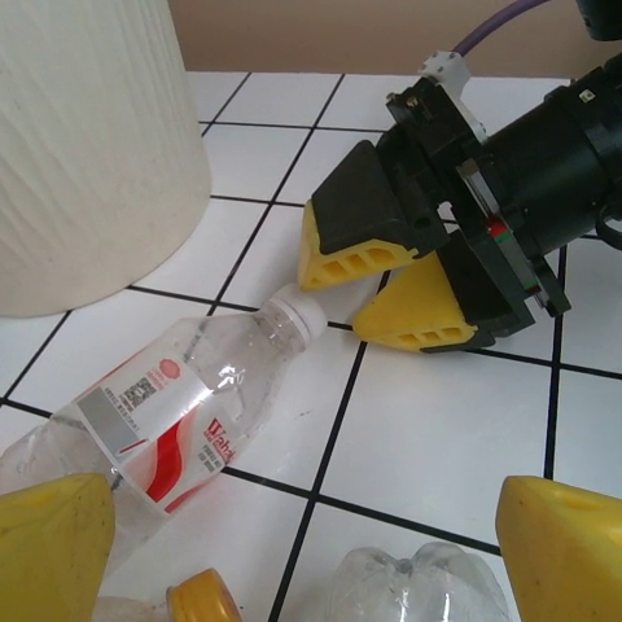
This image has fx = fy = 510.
### wrist view, how much up or down to line the jaws with the yellow cap @ column 202, row 599, in centimeters? Round it. Return JSON. Positive means up.
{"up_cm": -10}

### With 2.4 centimeters more along my pointing direction, would I still be short of the yellow cap @ column 202, row 599? Return JSON.
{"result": true}

### hmm, the yellow cap @ column 202, row 599... left of my hand or right? Return JSON.
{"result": "left"}

